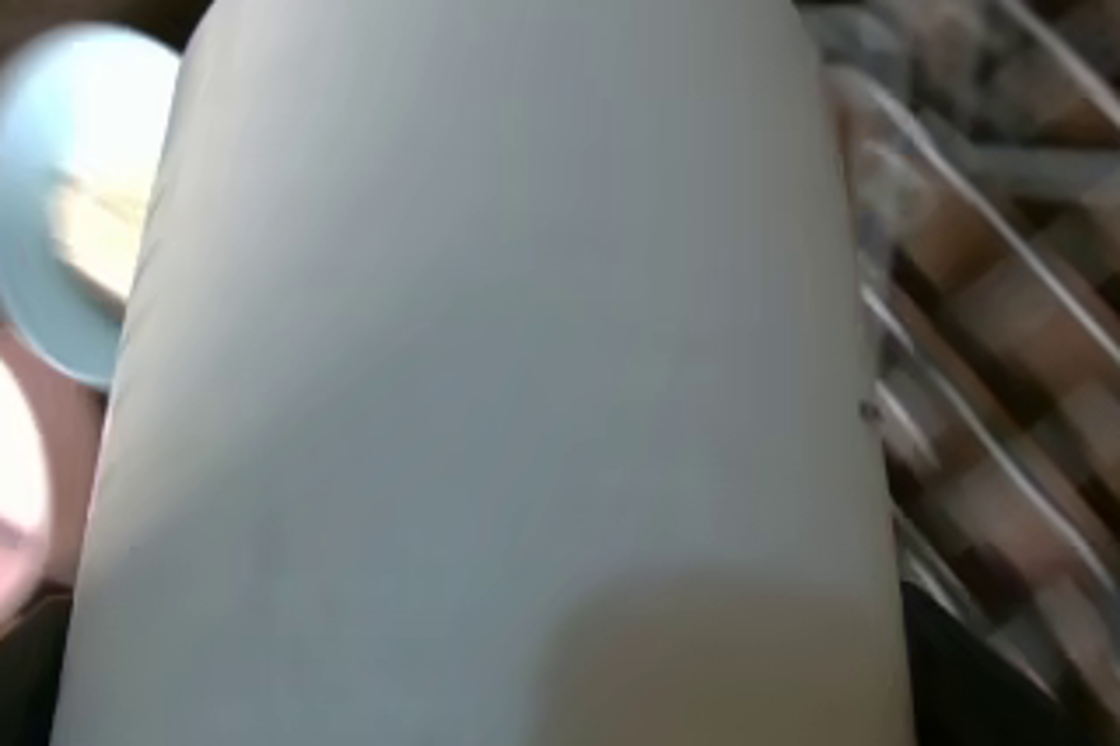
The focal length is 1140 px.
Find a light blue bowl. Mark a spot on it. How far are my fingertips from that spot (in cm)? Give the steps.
Where the fingertips would meet: at (452, 692), depth ≈ 9.5 cm
Light blue bowl: at (96, 64), depth ≈ 39.8 cm
Ahead = object depth − fingertip depth = 39.8 − 9.5 = 30.3 cm
Right of the fingertips ≈ -12.6 cm
Down from the fingertips ≈ -10.8 cm
Straight-line distance = √(ahead² + right² + down²) = √(30.3² + (-12.6)² + (-10.8)²) = 34.5 cm
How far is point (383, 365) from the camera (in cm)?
6.9
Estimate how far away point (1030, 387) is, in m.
0.30
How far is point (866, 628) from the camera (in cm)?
7.4
